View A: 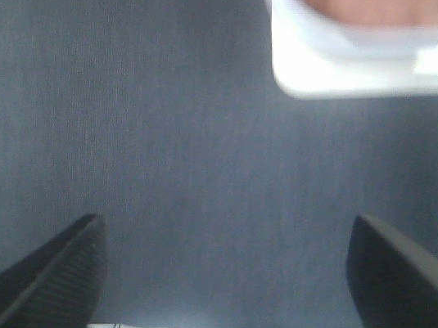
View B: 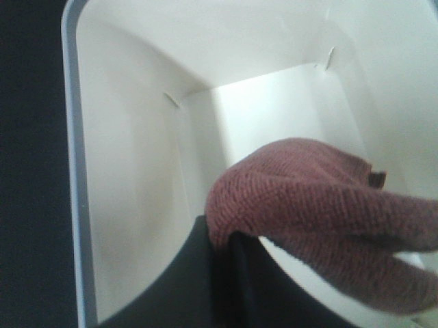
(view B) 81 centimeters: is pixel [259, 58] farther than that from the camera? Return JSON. {"value": false}
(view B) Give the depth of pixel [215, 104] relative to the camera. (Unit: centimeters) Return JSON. {"value_cm": 43.5}
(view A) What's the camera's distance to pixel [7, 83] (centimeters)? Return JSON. {"value_cm": 43.4}
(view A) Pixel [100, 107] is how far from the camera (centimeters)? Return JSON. {"value_cm": 42.6}
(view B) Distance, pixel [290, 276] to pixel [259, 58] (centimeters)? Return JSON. {"value_cm": 24.5}
